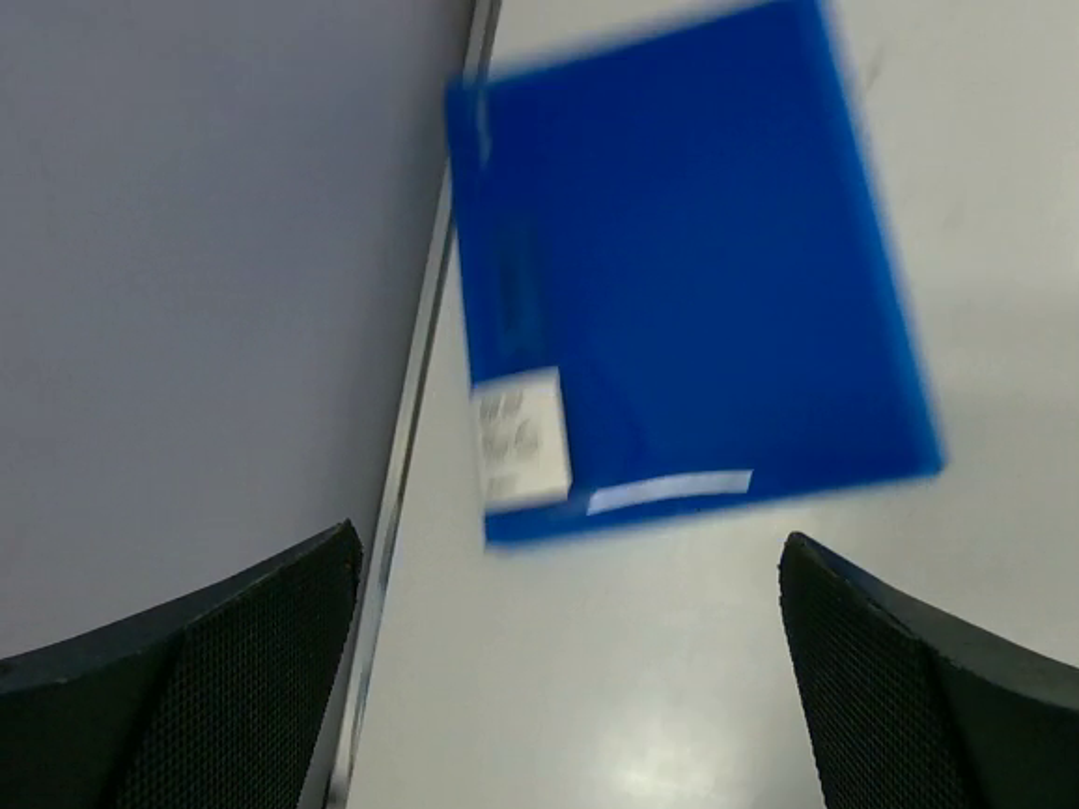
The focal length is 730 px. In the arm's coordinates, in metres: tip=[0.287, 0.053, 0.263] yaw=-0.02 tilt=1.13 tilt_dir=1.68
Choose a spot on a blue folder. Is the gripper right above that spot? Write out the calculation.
Blue folder: pixel (691, 262)
Spot straight below the gripper: (717, 593)
Error right in the picture ≈ -0.008 m
Error up in the picture ≈ 0.184 m
Picture right, in the arm's axes = (cos(yaw), sin(yaw)) = (cos(-0.02), sin(-0.02)) = (1.000, -0.020)
Picture up, in the arm's axes = (-sin(yaw), cos(yaw)) = (0.020, 1.000)
Move = error right * picture right + error up * picture up = -0.008 * (1.000, -0.020) + 0.184 * (0.020, 1.000) = (-0.004, 0.184) m
New position = tip + move = (0.287, 0.053) + (-0.004, 0.184) = (0.283, 0.237) m
Distance to move = sqrt((-0.004)^2 + 0.184^2) = 0.184 m
Lined up (within 0.02 m)? 0.184 >= 0.02, so no
